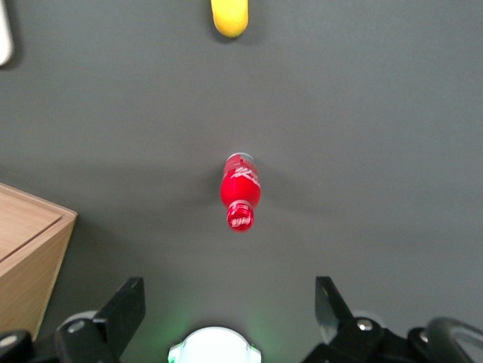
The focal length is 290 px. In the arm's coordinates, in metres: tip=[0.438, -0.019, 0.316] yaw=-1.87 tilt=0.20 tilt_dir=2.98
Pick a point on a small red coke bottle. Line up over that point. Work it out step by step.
Small red coke bottle: pixel (240, 192)
Spot straight below the gripper: (233, 150)
Offset right in the picture ≈ 0.009 m
Offset up in the picture ≈ -0.015 m
Picture right, in the arm's axes = (cos(yaw), sin(yaw)) = (cos(-1.87), sin(-1.87)) = (-0.295, -0.956)
Picture up, in the arm's axes = (-sin(yaw), cos(yaw)) = (0.956, -0.295)
Move = offset right × picture right + offset up × picture up = 0.009 × (-0.295, -0.956) + (-0.015) × (0.956, -0.295) = (-0.017, -0.004) m
Target = tip + move = (0.438, -0.019) + (-0.017, -0.004) = (0.421, -0.023) m
Distance to move = √((-0.017)² + (-0.004)²) = 0.017 m
Already lined up (within 0.02 m)? 0.017 < 0.02, so yes
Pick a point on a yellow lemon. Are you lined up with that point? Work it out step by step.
Yellow lemon: pixel (230, 13)
Spot straight below the gripper: (233, 150)
Offset right in the picture ≈ 0.002 m
Offset up in the picture ≈ 0.183 m
Picture right, in the arm's axes = (cos(yaw), sin(yaw)) = (cos(-1.87), sin(-1.87)) = (-0.295, -0.956)
Picture up, in the arm's axes = (-sin(yaw), cos(yaw)) = (0.956, -0.295)
Move = offset right × picture right + offset up × picture up = 0.002 × (-0.295, -0.956) + 0.183 × (0.956, -0.295) = (0.174, -0.056) m
Target = tip + move = (0.438, -0.019) + (0.174, -0.056) = (0.612, -0.075) m
Distance to move = √(0.174² + (-0.056)²) = 0.183 m
Lined up (within 0.02 m)? 0.183 ≥ 0.02, so no
